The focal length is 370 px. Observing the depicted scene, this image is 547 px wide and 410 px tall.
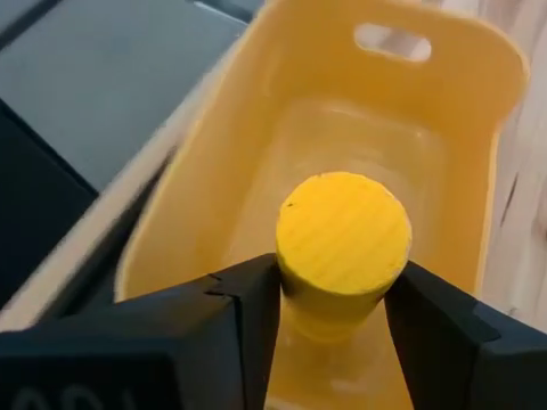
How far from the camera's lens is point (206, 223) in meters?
0.134

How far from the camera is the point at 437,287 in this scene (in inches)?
3.11

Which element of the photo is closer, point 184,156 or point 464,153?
point 184,156

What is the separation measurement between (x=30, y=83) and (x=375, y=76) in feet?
4.879

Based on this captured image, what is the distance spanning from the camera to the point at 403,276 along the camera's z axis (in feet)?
0.284

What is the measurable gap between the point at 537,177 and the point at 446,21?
3.63 inches

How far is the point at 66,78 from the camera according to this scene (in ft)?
4.320

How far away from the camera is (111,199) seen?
170 mm

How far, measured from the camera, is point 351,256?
73 millimetres

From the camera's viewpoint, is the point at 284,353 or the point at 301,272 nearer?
the point at 301,272

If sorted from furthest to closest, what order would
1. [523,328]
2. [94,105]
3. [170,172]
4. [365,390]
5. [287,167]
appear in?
1. [94,105]
2. [287,167]
3. [365,390]
4. [170,172]
5. [523,328]

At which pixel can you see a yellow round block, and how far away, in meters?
[342,242], 0.074 meters

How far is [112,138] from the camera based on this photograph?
3.923 feet

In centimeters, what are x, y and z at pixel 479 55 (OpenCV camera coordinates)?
(8.0, -5.8, 13.8)

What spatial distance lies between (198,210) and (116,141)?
1176 mm

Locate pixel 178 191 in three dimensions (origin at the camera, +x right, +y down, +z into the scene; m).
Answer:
(-0.028, -0.004, 0.110)

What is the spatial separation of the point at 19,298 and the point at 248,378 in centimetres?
12.6

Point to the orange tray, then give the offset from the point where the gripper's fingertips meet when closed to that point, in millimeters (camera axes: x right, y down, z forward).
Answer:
(465,137), offset (63, -49, 42)

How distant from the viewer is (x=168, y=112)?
1.231 m
